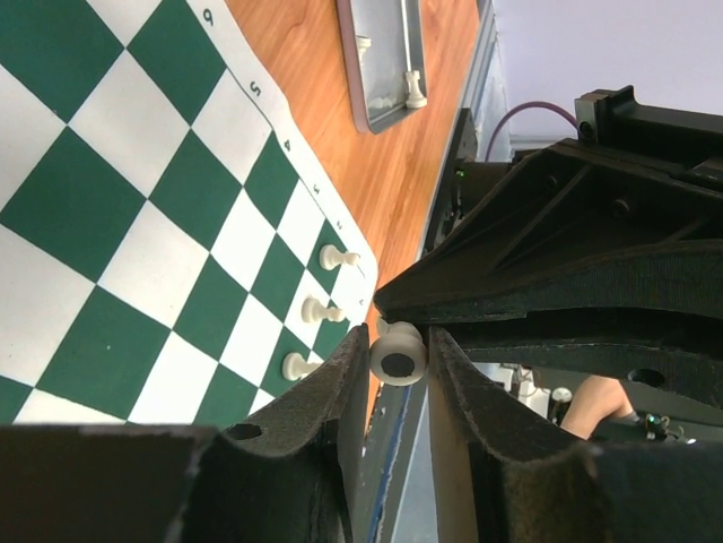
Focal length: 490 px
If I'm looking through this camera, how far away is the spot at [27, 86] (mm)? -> Roughly 151 millimetres from the viewpoint.
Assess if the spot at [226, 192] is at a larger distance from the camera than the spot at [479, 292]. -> Yes
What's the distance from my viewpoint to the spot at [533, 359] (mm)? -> The spot at [533, 359] sits about 145 millimetres away.
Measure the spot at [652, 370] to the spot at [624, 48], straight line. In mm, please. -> I'd say 710 millimetres.
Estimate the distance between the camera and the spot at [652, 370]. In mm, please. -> I'd say 131 millimetres.
